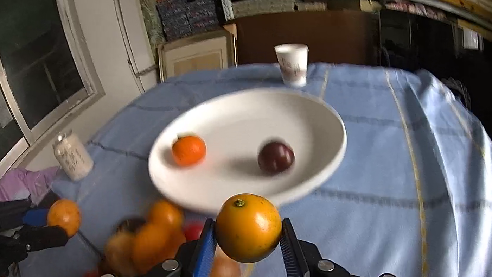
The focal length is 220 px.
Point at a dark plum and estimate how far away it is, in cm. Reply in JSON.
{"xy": [276, 157], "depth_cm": 22.2}
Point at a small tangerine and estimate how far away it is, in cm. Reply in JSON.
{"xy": [189, 150], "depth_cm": 26.2}
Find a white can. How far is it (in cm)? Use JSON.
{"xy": [72, 157], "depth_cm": 30.7}
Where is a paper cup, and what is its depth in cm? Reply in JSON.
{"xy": [293, 65], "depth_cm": 42.1}
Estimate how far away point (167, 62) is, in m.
1.410
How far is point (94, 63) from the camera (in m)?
1.024
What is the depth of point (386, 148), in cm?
25.6
